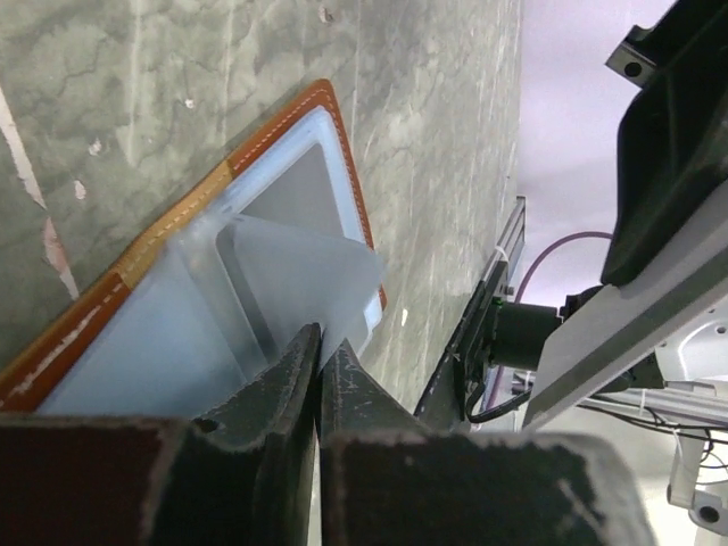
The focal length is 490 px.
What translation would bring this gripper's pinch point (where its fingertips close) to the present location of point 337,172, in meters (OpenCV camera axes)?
(0.002, -0.056, 0.036)

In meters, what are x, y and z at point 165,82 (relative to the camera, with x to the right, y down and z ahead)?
(-0.045, -0.043, 0.108)

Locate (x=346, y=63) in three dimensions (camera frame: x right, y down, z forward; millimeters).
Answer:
(-7, -79, 185)

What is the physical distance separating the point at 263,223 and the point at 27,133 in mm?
58

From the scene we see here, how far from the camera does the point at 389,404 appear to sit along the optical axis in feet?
0.28

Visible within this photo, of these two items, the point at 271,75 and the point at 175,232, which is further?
the point at 271,75

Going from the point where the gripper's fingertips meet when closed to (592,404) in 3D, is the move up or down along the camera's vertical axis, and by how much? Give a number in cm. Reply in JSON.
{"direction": "down", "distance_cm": 18.4}

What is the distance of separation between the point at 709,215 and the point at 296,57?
0.13 metres

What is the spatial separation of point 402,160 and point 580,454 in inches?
8.91

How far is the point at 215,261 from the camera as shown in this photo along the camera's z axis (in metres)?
0.13

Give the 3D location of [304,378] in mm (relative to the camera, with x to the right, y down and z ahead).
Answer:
(-12, 21, 98)

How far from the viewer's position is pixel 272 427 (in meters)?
0.07

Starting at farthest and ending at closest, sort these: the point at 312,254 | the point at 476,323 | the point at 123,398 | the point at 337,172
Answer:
the point at 476,323 → the point at 337,172 → the point at 312,254 → the point at 123,398

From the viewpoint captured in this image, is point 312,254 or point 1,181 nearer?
point 1,181

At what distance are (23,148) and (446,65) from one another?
269mm

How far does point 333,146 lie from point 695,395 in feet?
2.56

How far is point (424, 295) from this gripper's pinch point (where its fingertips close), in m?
0.17

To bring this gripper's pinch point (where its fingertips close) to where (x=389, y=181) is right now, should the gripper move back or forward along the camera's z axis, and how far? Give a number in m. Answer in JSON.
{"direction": "forward", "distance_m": 0.088}

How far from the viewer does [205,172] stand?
0.12 metres

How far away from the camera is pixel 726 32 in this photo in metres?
0.16

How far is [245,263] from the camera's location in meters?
0.13

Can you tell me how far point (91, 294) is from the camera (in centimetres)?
9.5

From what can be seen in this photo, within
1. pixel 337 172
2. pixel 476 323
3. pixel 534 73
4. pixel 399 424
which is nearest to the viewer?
pixel 399 424

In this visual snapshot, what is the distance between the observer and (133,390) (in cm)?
10.6

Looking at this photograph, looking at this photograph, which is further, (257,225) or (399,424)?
(257,225)

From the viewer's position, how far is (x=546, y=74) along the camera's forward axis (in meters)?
0.63

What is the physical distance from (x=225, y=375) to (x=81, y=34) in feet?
0.29
